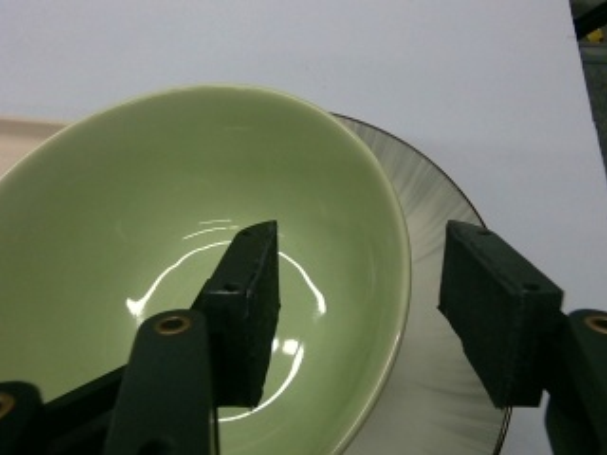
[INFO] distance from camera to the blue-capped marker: not in this picture
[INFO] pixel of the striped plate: (422, 345)
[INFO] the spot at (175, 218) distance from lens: 16.0 cm
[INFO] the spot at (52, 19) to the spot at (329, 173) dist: 28.0 cm
